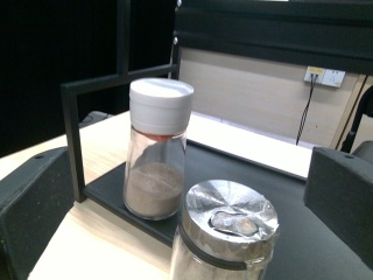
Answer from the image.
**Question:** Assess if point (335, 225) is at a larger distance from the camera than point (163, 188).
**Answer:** nope

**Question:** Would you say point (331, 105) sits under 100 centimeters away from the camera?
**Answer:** nope

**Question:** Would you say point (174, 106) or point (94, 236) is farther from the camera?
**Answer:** point (94, 236)

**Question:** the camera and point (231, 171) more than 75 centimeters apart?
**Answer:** nope

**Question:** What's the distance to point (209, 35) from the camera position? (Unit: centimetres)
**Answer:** approximately 37.9 centimeters

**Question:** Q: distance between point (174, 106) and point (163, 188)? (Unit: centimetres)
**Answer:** approximately 9.3 centimeters

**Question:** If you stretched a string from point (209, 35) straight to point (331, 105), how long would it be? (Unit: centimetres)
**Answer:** approximately 139.6 centimeters

